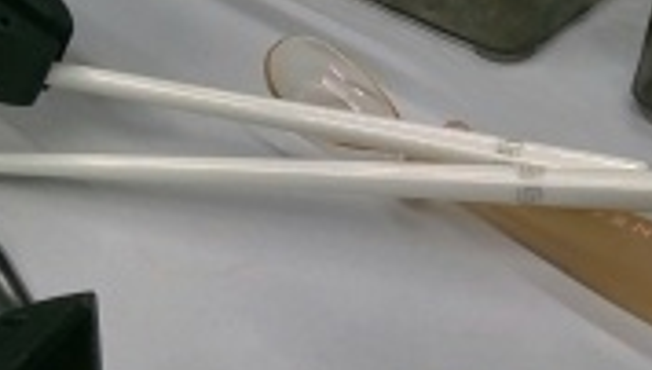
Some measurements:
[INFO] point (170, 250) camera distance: 0.19 m.
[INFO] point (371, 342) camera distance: 0.17 m.
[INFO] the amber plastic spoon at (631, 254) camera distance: 0.16 m.
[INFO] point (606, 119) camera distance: 0.21 m.
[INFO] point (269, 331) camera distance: 0.17 m.
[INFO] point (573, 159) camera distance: 0.17 m.
